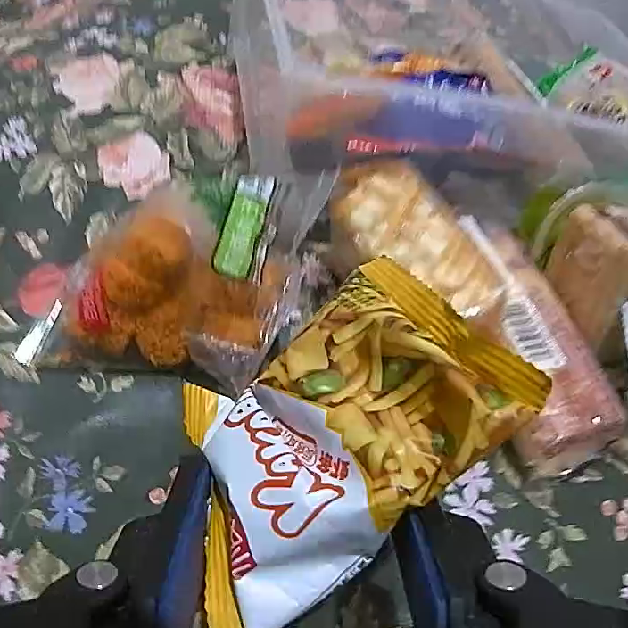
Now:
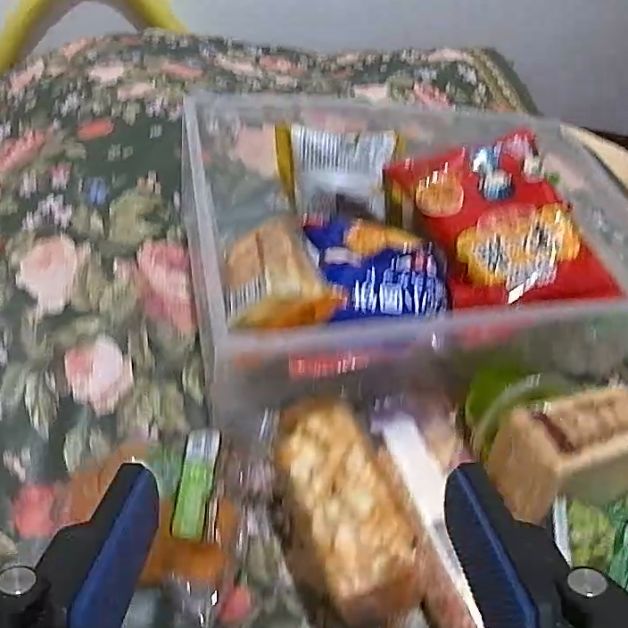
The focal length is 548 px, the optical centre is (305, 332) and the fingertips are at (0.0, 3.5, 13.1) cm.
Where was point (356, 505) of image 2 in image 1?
[427, 247]
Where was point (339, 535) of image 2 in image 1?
[411, 269]
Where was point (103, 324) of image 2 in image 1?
[142, 121]
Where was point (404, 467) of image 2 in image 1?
[473, 233]
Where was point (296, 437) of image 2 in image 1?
[357, 191]
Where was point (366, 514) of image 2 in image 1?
[439, 255]
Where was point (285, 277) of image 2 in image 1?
[346, 59]
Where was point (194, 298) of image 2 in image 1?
[240, 113]
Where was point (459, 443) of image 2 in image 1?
[518, 249]
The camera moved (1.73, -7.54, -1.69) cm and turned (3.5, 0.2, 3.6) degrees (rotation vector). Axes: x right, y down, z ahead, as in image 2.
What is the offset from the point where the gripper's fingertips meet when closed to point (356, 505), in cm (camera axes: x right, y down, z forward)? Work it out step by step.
In image 1: (427, 247)
Lens distortion: small
Without the rotation = (427, 247) rotated by (-3.5, -0.2, -3.6) degrees = (420, 274)
Shift in y = 274 - 505 = -231 px
Pixels from centre = 274 - 332 = -58 px
Depth = (focal length * move down - pixels from centre * move ahead) / shift = (548 * (-7.54) - (-58) * (-1.69)) / (-231) = (-4131.92 - 98.02) / (-231) = -4229.94 / (-231) = 18.3 cm
Right of the camera ~ 1.8 cm
Down from the camera ~ 6.0 cm
From the fingertips = (right, down, depth) - fingertips = (1.8, 6.0, 18.3) - (0.0, 3.5, 13.1) = (1.8, 2.5, 5.2) cm
Between the fingers? no
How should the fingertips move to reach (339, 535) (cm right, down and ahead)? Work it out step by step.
In image 1: (411, 269)
Lens distortion: small
Without the rotation = (411, 269) rotated by (-3.5, -0.2, -3.6) degrees = (405, 296)
Shift in y = 296 - 535 = -239 px
Pixels from centre = 296 - 332 = -36 px
Depth = (focal length * move down - pixels from centre * move ahead) / shift = (548 * (-7.54) - (-36) * (-1.69)) / (-239) = (-4131.92 - 60.84) / (-239) = -4192.76 / (-239) = 17.5 cm
Right of the camera ~ 1.1 cm
Down from the camera ~ 6.8 cm
From the fingertips = (right, down, depth) - fingertips = (1.1, 6.8, 17.5) - (0.0, 3.5, 13.1) = (1.1, 3.3, 4.4) cm
Between the fingers? no
